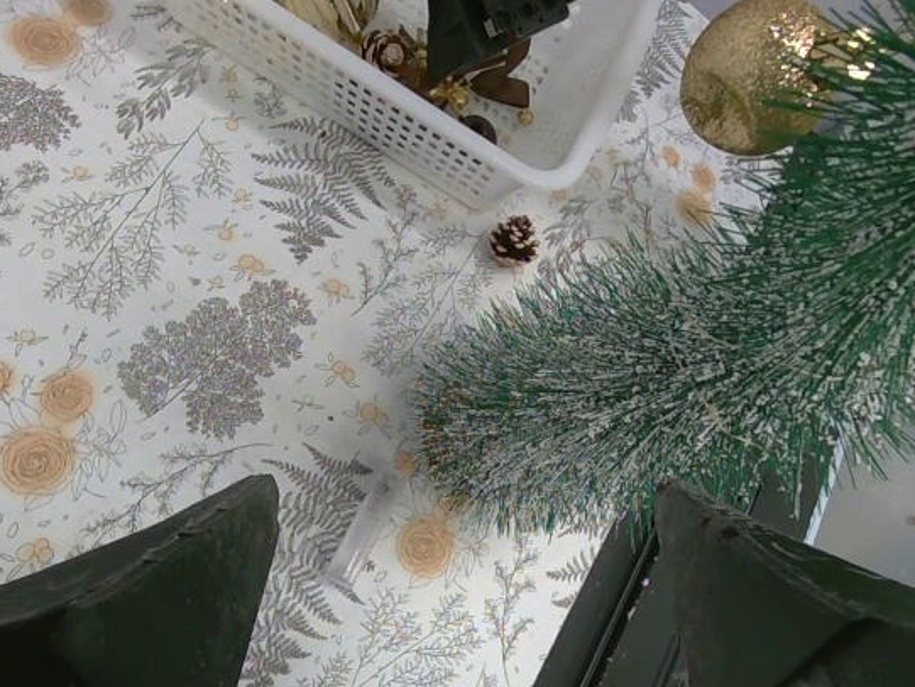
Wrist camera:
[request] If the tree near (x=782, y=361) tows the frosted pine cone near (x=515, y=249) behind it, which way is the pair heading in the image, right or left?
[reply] right
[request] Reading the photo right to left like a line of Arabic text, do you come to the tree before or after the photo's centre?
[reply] before
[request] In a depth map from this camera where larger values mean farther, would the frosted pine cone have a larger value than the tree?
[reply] yes
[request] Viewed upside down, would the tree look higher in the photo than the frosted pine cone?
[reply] yes
